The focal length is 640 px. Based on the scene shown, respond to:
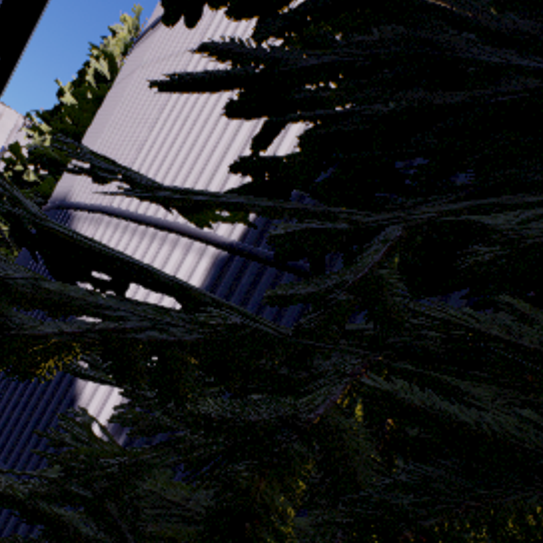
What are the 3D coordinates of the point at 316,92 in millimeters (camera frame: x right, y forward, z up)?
(185, 3306, 850)

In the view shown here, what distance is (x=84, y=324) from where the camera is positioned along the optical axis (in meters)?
2.42

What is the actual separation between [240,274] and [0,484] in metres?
3.75

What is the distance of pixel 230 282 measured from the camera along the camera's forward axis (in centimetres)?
586

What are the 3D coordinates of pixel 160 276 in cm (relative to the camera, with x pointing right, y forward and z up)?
(-41, 228, -2)

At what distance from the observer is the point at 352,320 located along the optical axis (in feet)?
17.4

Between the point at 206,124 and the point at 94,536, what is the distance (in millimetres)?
5449

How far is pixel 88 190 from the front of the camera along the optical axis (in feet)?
26.6

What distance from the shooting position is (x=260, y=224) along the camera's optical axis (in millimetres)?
5990

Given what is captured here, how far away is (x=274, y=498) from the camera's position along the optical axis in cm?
129

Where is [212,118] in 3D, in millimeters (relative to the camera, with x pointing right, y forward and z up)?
(-673, 6970, 1593)

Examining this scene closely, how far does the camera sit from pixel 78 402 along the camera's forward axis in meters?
6.06

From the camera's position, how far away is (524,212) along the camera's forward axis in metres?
2.76

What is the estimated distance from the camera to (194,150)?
6893mm

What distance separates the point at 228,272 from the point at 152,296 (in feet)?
2.78
